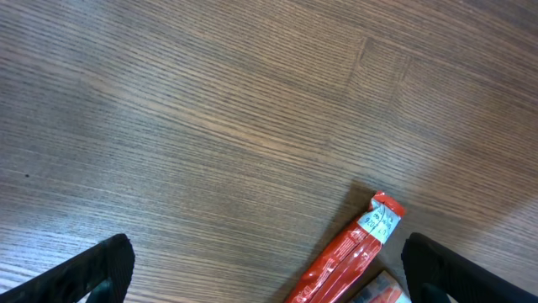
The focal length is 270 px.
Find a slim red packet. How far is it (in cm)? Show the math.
Location: (337, 268)
Endpoints: (330, 242), (363, 271)
Size in the image = sqrt((363 - 330)^2 + (271 - 242)^2) = 44 px
True size ≈ 3.1 cm
Distance = focal length * true size / size in the image = 270 * 3.1 / 44 = 19.0 cm
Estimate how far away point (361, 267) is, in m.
0.196
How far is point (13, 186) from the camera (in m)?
0.169
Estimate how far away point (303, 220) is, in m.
0.202
